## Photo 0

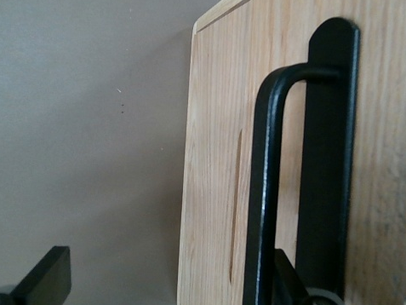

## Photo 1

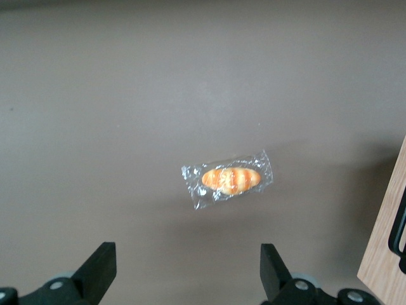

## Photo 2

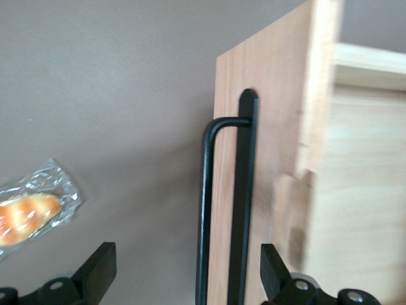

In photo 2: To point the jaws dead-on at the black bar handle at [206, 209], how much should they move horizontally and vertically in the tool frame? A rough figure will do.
13 millimetres to the right; 18 millimetres up
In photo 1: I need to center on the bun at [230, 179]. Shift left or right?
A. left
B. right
B
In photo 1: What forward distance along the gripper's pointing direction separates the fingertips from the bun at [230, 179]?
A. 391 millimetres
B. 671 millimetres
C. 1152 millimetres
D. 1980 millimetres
A
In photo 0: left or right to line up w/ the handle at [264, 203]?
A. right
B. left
A
